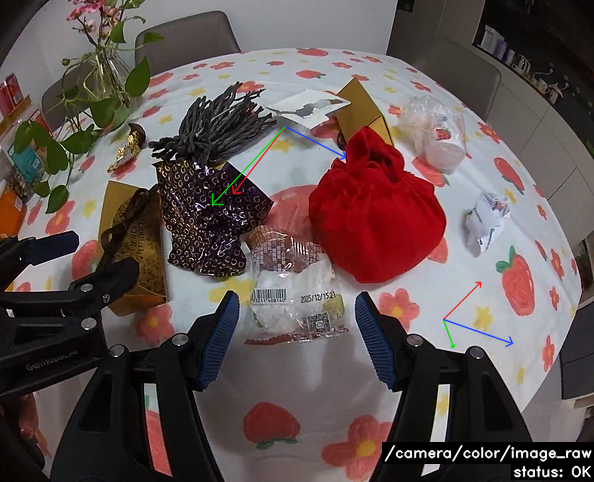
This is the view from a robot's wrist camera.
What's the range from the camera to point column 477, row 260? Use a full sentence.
From where the picture was taken, point column 477, row 260 is about 0.164 m away.

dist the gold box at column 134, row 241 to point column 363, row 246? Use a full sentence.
The segment joining the gold box at column 134, row 241 and point column 363, row 246 has a length of 0.144 m.

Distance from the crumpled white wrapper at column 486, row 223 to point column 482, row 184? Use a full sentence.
Measured in 3D, the distance from point column 482, row 184 to the crumpled white wrapper at column 486, row 223 is 0.114 m.

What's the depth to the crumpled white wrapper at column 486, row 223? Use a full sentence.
The range from the camera to the crumpled white wrapper at column 486, row 223 is 0.150 m.

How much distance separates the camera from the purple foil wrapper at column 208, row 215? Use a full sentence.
From where the picture was taken, the purple foil wrapper at column 208, row 215 is about 0.126 m away.

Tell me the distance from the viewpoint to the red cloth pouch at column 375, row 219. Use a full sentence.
The scene depth at the red cloth pouch at column 375, row 219 is 0.107 m.

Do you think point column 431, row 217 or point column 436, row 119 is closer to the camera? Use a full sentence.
Between point column 431, row 217 and point column 436, row 119, the lens is nearest to point column 431, row 217.

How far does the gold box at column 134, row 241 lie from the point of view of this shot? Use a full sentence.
The depth of the gold box at column 134, row 241 is 0.126 m.

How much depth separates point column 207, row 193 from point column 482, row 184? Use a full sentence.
The depth gap between point column 207, row 193 and the farther point column 482, row 184 is 0.095 m.

